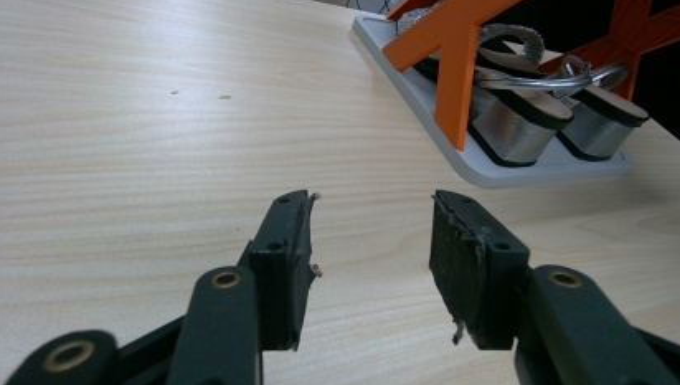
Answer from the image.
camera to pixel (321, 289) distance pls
0.177 m.

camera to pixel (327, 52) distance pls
0.348 m.

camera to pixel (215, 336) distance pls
0.055 m.

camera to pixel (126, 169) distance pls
0.189 m.

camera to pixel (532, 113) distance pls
0.261 m.

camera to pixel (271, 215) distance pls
0.089 m.

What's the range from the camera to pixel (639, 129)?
Its depth is about 0.488 m.

